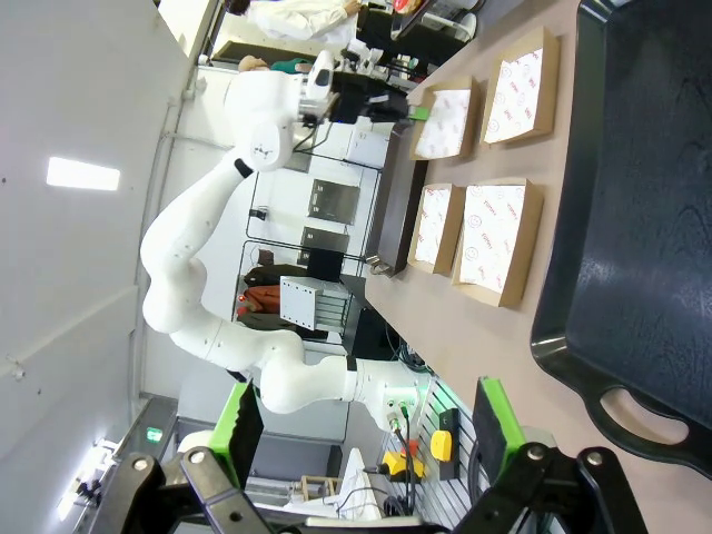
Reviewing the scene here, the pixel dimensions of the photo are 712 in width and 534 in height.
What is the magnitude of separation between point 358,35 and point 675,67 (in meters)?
2.285

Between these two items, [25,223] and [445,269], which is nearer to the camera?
[445,269]

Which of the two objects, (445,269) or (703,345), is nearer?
(703,345)

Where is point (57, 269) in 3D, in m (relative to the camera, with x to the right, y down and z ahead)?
(-2.078, -0.048, 2.244)

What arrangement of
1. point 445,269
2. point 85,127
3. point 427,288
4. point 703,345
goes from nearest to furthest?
point 703,345 → point 445,269 → point 427,288 → point 85,127

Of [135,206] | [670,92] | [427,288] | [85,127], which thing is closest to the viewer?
[670,92]

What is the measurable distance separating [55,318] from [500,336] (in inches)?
115.75

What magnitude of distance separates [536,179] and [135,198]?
3.934 metres

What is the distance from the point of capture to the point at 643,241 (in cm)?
25.9

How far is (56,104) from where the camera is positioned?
5.876 ft

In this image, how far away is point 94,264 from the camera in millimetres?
2825

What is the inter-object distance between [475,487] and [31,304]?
2.630m

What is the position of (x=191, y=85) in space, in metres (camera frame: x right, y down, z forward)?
(-1.950, -2.255, 4.098)

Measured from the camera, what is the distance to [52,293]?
2216 millimetres

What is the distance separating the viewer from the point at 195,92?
13.565 ft

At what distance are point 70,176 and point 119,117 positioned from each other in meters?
0.810

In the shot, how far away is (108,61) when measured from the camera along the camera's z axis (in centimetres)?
224.6

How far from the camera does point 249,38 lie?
4.294 metres

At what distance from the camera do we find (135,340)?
13.061ft

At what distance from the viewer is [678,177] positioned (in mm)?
226

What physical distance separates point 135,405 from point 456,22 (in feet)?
17.210

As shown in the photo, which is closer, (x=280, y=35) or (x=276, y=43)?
(x=280, y=35)

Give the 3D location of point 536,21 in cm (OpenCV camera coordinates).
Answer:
(24.8, -35.3, 44.0)
